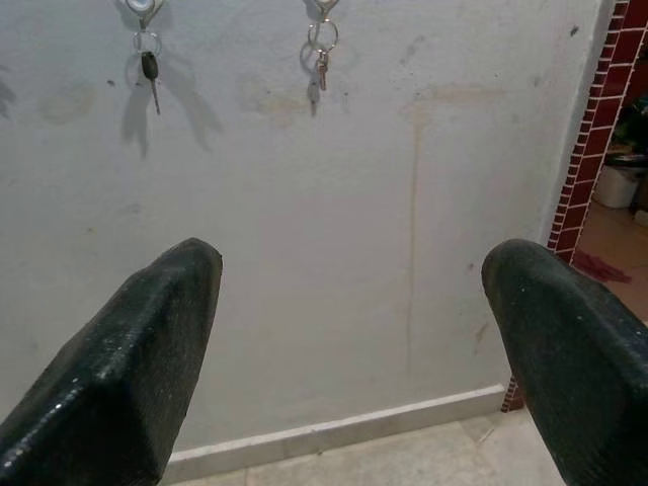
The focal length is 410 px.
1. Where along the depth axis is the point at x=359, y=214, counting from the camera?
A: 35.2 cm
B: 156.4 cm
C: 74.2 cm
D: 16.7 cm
C: 74.2 cm
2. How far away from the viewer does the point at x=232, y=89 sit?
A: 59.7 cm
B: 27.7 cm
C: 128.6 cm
A: 59.7 cm
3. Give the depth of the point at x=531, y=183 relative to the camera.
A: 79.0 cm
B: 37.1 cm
A: 79.0 cm
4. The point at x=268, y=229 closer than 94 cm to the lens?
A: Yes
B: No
A: Yes
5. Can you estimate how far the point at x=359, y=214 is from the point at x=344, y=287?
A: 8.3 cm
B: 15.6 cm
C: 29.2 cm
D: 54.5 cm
B: 15.6 cm
